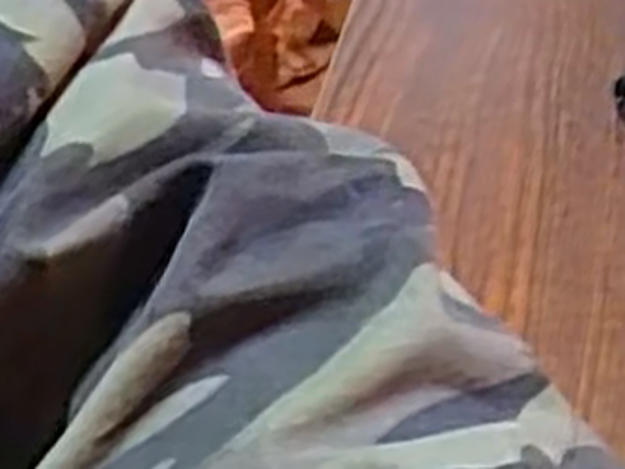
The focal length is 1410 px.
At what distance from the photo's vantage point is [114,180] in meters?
0.26

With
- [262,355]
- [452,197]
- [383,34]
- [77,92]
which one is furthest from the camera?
[383,34]

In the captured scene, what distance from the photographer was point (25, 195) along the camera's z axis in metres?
0.25

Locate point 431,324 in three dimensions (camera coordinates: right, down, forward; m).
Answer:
(0.020, 0.015, 0.237)

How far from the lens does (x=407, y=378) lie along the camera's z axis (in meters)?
0.23

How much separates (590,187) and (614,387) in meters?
0.07

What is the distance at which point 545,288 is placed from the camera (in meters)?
0.34

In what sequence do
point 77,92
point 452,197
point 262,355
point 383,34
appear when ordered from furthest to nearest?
point 383,34
point 452,197
point 77,92
point 262,355

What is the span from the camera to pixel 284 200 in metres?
0.25

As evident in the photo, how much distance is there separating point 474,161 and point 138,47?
0.407 ft

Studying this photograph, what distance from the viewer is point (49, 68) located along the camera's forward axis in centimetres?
26.3

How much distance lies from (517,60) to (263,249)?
0.624 feet

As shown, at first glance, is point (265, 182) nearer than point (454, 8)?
Yes

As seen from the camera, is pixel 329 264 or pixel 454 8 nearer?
pixel 329 264

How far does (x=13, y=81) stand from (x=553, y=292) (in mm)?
144

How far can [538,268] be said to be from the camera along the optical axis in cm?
34.5

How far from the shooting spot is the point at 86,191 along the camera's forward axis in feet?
0.84

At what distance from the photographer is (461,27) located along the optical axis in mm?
425

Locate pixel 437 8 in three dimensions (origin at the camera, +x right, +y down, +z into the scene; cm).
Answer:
(3.9, -7.0, 43.6)

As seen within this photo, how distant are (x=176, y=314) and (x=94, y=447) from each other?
26mm

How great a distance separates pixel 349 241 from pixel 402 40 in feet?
0.61

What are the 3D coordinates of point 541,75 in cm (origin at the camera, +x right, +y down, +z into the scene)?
(6.7, -4.7, 41.0)

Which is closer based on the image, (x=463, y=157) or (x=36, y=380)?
(x=36, y=380)
